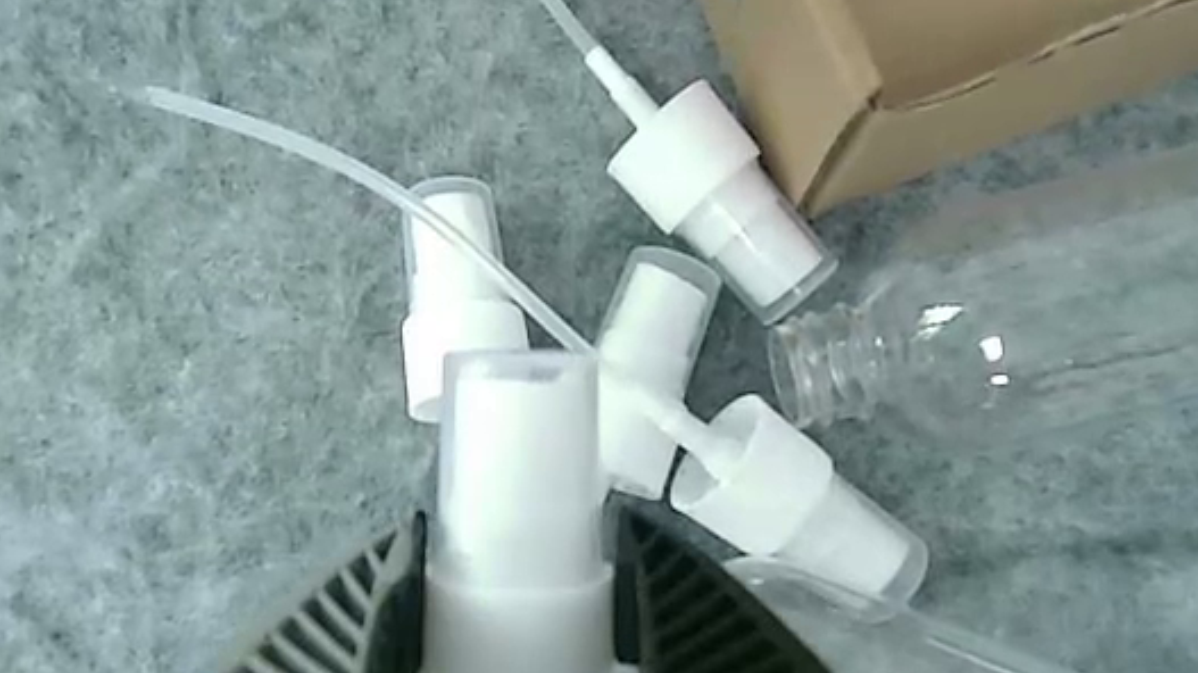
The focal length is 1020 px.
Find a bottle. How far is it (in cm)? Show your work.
Position in the image: (1117, 292)
Edge pixels: (1018, 195), (1074, 425)
Span in the image = sqrt((1074 - 1018)^2 + (425 - 195)^2) = 237 px
Physical span ≈ 4.0 cm
Distance from the camera = focal length * physical span / span in the image = 1020 * 4.0 / 237 = 17.2 cm
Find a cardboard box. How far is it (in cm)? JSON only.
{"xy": [905, 26], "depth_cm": 18.3}
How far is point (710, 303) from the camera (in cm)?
17.3
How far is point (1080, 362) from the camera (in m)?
0.17
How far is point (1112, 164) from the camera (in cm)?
17.7
